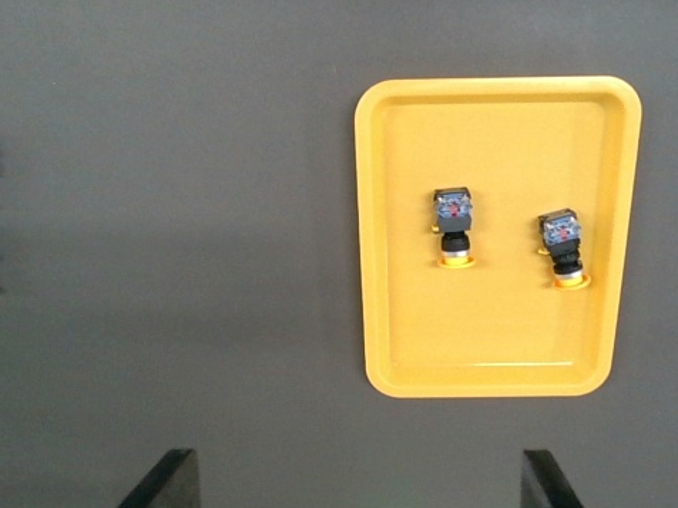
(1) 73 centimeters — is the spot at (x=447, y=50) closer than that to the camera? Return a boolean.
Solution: true
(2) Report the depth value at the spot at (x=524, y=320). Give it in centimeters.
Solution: About 58.8 centimeters.
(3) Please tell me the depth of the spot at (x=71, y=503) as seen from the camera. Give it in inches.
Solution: Estimated at 28.9 inches.
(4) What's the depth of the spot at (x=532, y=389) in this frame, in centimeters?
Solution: I'd say 58.6 centimeters.
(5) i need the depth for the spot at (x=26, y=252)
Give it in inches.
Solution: Approximately 25.0 inches.
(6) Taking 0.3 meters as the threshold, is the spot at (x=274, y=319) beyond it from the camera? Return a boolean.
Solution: true
